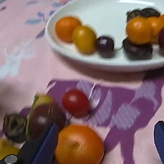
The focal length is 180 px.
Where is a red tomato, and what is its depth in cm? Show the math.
Position in the image: (75, 102)
Edges: (63, 94), (89, 112)
Span in pixels = sqrt((89 - 63)**2 + (112 - 94)**2) = 32 px
Real span ~ 3.3 cm
Distance from the camera = focal length * real span / span in pixels = 180 * 3.3 / 32 = 18.6 cm
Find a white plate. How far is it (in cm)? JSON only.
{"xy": [111, 8], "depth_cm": 36.1}
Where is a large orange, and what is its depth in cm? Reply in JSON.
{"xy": [80, 152], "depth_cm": 13.3}
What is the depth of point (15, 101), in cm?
21.5
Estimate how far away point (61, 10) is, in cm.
32.2
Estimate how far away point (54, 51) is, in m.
0.276
